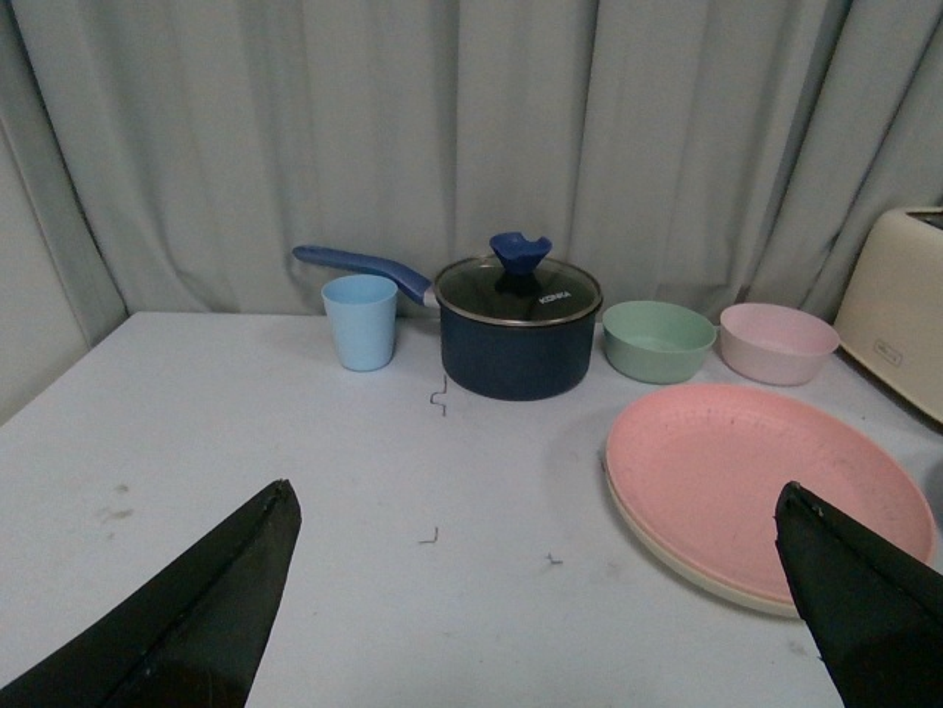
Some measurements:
Question: In image coordinates, is the light blue cup located at <358, 301> located right or left of the green bowl located at <656, 328>?
Answer: Left

Question: Is the width of the light blue cup located at <358, 301> over 30 millimeters?
Answer: Yep

Question: Left or right: in which direction does the pink plate located at <702, 456> need to move to be horizontally centred, with the camera kept still?
Answer: Left

